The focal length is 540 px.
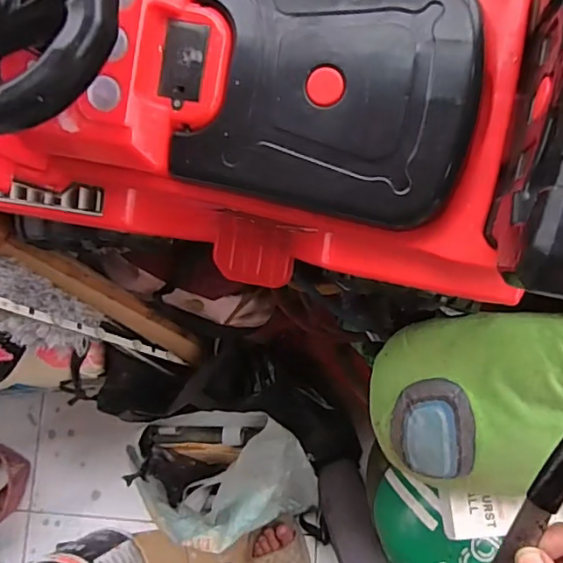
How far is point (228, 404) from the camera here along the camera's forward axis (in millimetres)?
814

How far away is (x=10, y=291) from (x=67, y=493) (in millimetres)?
691

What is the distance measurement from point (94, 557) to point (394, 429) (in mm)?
691

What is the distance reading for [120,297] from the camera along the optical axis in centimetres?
74.7

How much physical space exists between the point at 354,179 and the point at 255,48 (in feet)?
0.42

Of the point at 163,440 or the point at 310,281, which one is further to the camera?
the point at 163,440

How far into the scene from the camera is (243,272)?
2.031 ft

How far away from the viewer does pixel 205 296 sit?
2.464 feet

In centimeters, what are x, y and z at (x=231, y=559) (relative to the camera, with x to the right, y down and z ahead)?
(-9.0, 54.7, 106.4)

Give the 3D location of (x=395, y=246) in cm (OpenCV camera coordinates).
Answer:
(10.4, -3.1, 46.7)

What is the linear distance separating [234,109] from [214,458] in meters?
0.60

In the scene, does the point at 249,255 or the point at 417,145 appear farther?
the point at 249,255

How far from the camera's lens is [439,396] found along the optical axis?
0.53 m

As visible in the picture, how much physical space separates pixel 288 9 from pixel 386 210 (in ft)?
0.58

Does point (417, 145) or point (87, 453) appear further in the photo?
point (87, 453)

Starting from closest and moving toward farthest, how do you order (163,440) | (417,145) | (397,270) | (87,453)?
(417,145) → (397,270) → (163,440) → (87,453)

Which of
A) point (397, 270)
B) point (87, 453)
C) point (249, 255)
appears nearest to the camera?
point (397, 270)

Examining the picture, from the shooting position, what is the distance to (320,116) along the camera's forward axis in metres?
0.42

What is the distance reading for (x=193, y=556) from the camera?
108.5 cm

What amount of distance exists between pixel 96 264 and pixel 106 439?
0.56 metres

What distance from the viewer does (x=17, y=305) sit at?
669mm

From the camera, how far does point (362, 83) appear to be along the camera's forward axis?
16.19 inches

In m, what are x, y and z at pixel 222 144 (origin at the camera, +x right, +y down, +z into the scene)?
(-0.043, -0.109, 0.444)
